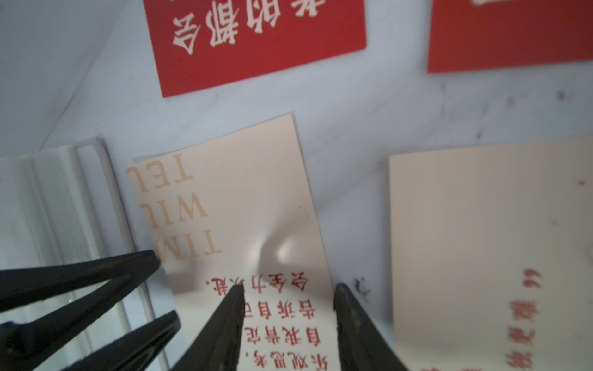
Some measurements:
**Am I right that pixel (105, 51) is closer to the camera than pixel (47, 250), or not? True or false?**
true

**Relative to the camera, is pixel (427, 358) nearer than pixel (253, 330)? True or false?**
true

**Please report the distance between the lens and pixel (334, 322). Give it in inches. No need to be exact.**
4 inches

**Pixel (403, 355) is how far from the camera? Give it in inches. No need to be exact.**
4 inches

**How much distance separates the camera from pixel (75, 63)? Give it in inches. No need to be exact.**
4 inches

